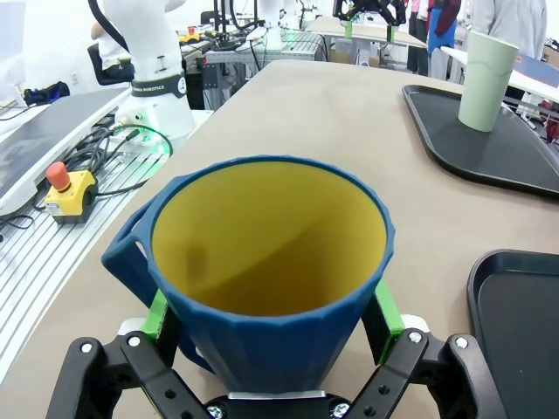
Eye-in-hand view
21 inches: is the surface at [478, 253] farther than that from the camera? Answer in JSON. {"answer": false}
From the camera's point of view, is the surface at [528, 224] or the surface at [281, 85] farther away? Answer in JSON. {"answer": "surface at [281, 85]"}
From the camera's point of view, is the surface at [224, 46] or the surface at [278, 333] farther away? Answer in JSON. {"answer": "surface at [224, 46]"}
The surface at [312, 40] closer than 30 inches to the lens? Answer in JSON. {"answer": false}
